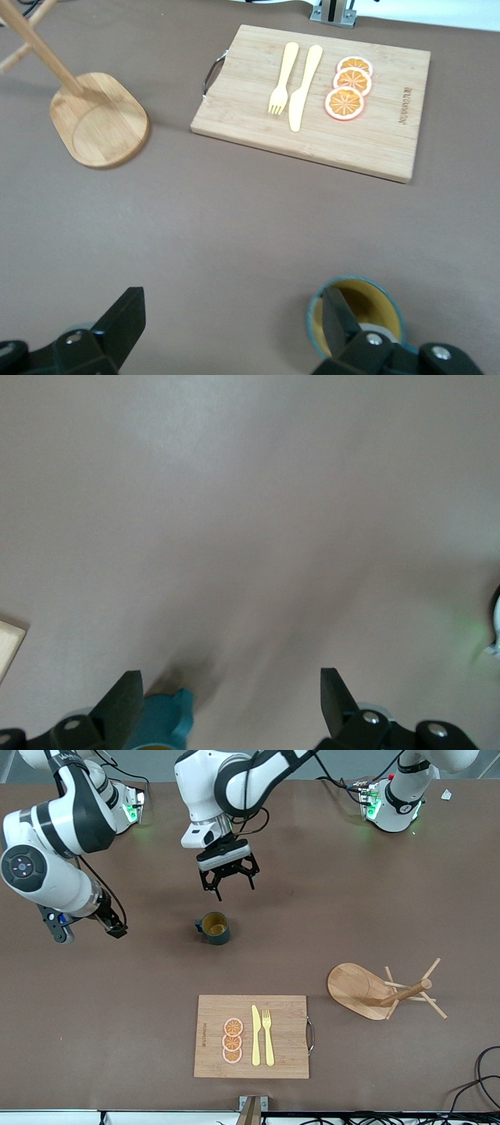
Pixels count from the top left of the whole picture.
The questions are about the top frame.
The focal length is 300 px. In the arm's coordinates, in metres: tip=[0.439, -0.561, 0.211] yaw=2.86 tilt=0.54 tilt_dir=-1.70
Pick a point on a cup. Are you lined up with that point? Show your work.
Cup: at (367, 305)
Spot straight below the gripper: (262, 320)
Gap right in the image ≈ 0.109 m
Gap up in the image ≈ 0.010 m
Image right, in the arm's axes = (cos(yaw), sin(yaw)) = (cos(2.86), sin(2.86)) = (-0.961, 0.278)
Image up, in the arm's axes = (-sin(yaw), cos(yaw)) = (-0.278, -0.961)
Move = gap right · image right + gap up · image up = 0.109 · (-0.961, 0.278) + 0.010 · (-0.278, -0.961) = (-0.108, 0.021) m
Goal = tip + move = (0.439, -0.561) + (-0.108, 0.021) = (0.331, -0.540) m
Distance to move = √((-0.108)² + 0.021²) = 0.110 m
Lined up (within 0.02 m)? 0.110 ≥ 0.02, so no
